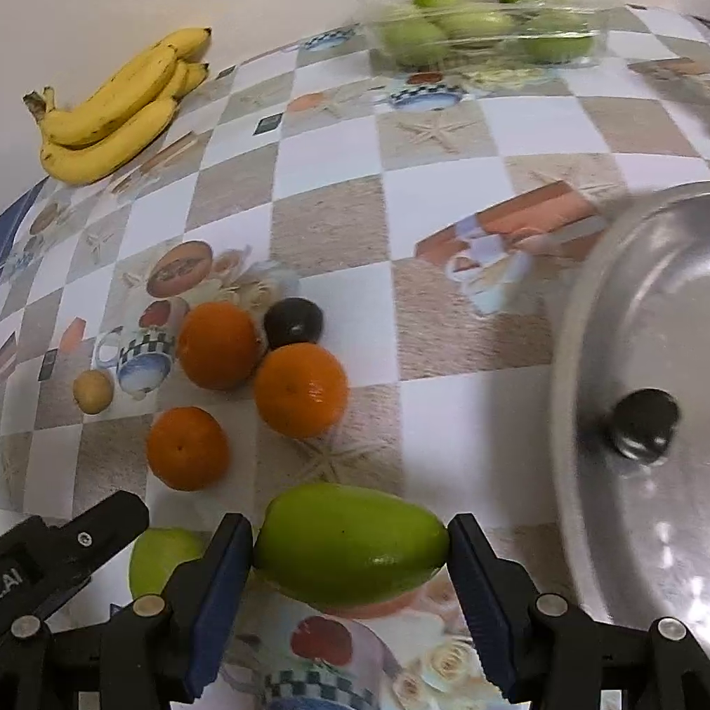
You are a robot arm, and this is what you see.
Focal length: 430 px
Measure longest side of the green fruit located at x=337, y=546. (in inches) Looks like 2.0 inches.
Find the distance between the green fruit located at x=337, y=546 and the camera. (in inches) It's roughly 4.2 inches from the lens.
